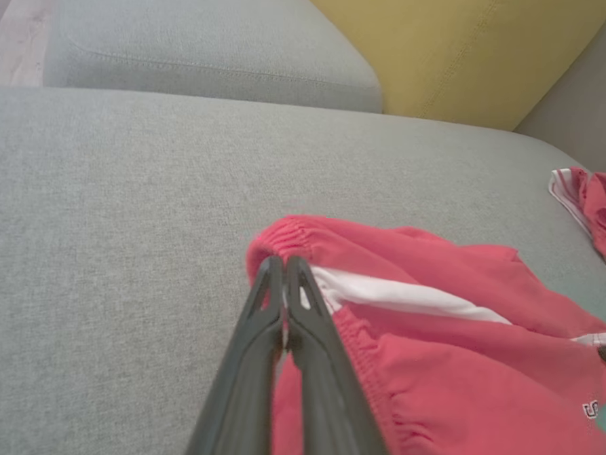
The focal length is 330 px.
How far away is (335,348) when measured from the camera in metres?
0.071

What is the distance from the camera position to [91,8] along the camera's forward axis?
0.459 meters

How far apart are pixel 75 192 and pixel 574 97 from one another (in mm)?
876

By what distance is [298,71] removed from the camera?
54.8cm

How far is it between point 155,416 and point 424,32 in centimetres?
70.4

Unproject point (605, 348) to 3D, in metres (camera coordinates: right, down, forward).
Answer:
(0.228, 0.091, 0.250)

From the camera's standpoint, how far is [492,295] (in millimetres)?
184

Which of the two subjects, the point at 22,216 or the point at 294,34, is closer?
the point at 22,216

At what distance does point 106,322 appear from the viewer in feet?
0.528

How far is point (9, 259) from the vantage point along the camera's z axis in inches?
6.51

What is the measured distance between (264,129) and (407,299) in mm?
250

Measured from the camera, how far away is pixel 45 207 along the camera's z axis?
0.193 meters

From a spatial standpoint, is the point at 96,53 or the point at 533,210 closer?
the point at 533,210

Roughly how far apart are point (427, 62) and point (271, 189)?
0.510 m

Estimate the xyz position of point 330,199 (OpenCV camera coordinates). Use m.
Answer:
(0.022, -0.023, 0.276)

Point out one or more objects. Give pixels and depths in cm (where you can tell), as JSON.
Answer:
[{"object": "garment", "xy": [445, 332]}, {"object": "yellow pillow", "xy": [460, 39], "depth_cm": 57.0}]

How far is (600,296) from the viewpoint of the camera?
1.042ft

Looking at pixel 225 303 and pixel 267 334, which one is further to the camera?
pixel 225 303
